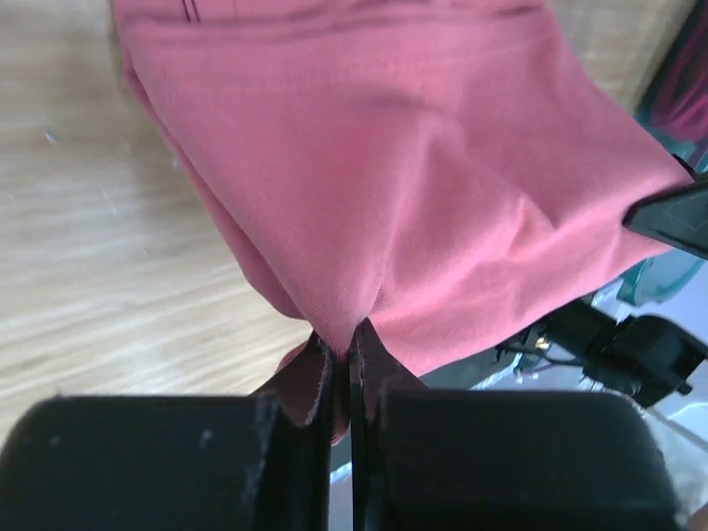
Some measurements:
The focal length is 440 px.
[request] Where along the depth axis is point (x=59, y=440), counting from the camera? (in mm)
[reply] 31 millimeters, roughly.
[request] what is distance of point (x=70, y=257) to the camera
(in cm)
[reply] Its depth is about 18.0 centimeters.
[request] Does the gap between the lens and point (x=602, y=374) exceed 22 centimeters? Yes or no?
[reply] yes
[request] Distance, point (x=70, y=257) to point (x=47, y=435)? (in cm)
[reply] Straight line: 17.8 centimeters.
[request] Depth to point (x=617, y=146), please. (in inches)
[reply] Roughly 9.0 inches.
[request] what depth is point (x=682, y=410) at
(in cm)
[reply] Maybe 40.5 centimeters.
